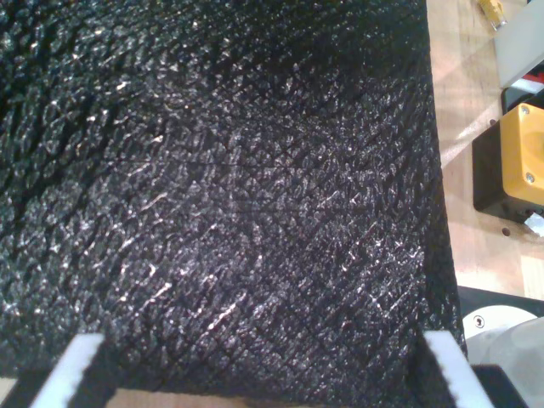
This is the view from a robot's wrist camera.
**Question:** So how far away from us is point (223, 254) in this picture?
[A] 238 mm [B] 158 mm [C] 541 mm [D] 359 mm
**Answer:** A

**Question:** What depth does the camera see the yellow-and-black box at pixel (520, 156) at?
[A] 368 mm [B] 172 mm [C] 251 mm [D] 118 mm
**Answer:** A

**Question:** Tell me the distance from the viewpoint to point (26, 270).
[A] 312 mm [B] 211 mm
**Answer:** B

**Question:** Checking: how far is point (448, 321) from my camera right now?
[A] 265 mm [B] 392 mm [C] 179 mm [D] 121 mm
**Answer:** A

